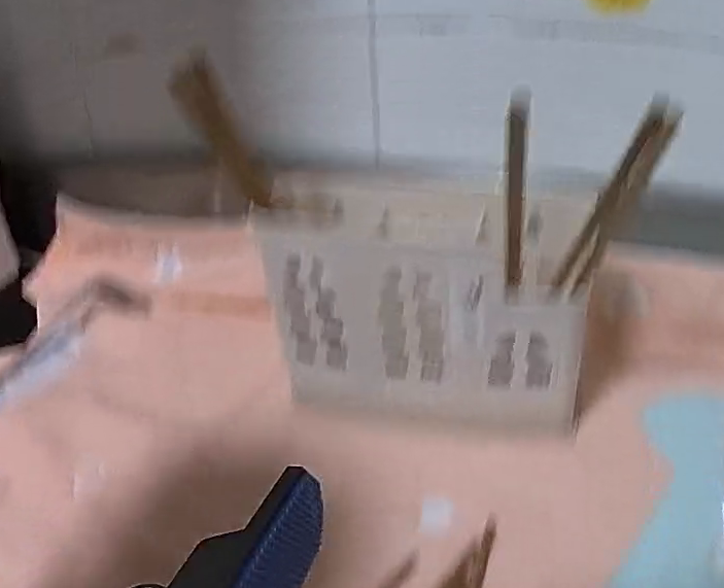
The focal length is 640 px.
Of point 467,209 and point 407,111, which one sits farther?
point 407,111

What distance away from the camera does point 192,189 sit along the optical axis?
0.55 m

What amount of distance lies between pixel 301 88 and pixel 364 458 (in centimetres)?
28.9

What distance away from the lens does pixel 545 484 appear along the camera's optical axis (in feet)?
1.13

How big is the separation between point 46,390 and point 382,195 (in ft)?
1.01

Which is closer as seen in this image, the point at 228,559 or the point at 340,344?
the point at 228,559

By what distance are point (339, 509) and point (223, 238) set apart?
0.28 meters

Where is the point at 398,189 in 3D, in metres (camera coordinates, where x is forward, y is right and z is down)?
(0.383, 0.021, -0.063)

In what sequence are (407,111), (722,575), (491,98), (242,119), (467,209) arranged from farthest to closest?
1. (242,119)
2. (407,111)
3. (491,98)
4. (467,209)
5. (722,575)

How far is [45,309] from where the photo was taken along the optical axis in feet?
1.81

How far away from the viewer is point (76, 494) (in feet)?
1.24

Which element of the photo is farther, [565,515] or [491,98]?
[491,98]

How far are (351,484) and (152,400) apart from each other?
0.571 ft

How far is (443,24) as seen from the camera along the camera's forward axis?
41.9 centimetres

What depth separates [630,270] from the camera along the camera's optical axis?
0.42 metres

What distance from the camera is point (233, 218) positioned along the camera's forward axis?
1.803ft

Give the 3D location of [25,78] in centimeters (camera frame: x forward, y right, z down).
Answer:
(61.0, -39.0, -23.3)

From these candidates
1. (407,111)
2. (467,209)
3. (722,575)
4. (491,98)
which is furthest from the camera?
(407,111)

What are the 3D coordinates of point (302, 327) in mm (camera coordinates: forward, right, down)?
(387, -37, 20)

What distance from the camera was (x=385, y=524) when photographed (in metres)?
0.34

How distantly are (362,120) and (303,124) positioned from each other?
5.3 centimetres

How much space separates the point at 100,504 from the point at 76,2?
17.93 inches

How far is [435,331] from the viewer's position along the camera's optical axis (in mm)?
350
